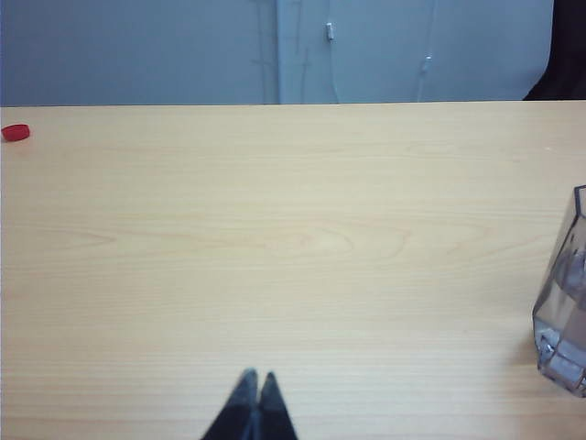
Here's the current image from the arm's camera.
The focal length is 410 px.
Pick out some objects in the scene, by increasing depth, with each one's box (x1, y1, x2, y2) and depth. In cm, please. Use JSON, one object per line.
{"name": "clear glass cup", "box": [533, 185, 586, 397], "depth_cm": 22.1}
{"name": "red bottle cap", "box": [2, 124, 30, 141], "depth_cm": 56.8}
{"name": "black chair", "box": [525, 0, 586, 101], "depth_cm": 143.5}

